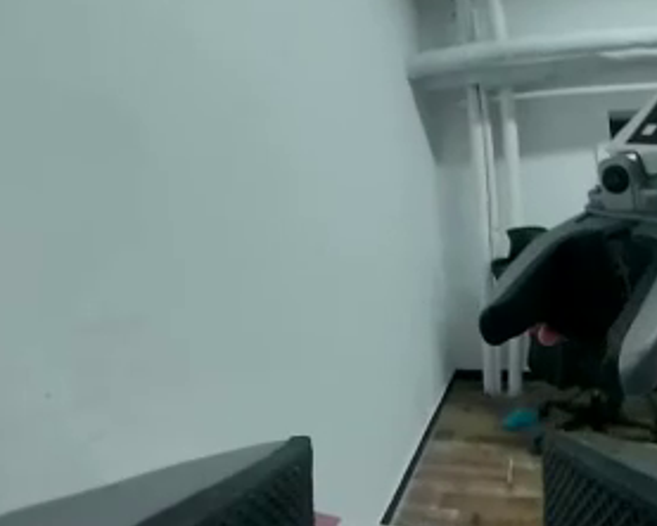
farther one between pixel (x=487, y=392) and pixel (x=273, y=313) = pixel (x=487, y=392)
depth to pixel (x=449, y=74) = 6ft
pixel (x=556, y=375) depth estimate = 4ft
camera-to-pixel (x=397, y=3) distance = 5ft
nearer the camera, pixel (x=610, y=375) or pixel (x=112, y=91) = pixel (x=610, y=375)
